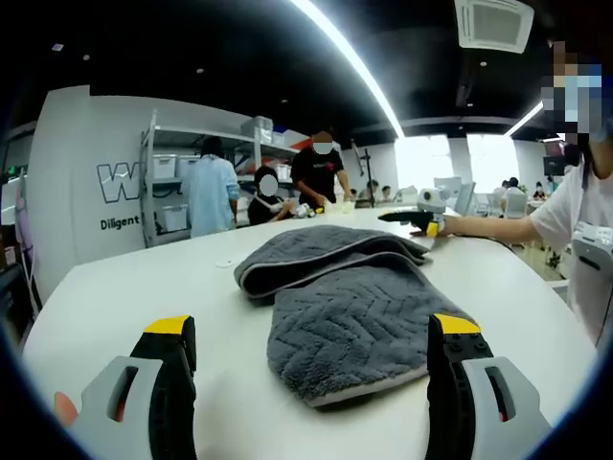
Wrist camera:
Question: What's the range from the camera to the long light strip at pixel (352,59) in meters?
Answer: 1.80

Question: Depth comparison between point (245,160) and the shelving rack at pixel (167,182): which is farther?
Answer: point (245,160)

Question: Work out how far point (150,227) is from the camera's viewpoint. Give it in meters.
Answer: 1.47

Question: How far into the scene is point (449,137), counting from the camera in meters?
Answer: 4.40

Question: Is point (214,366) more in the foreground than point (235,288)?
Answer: Yes

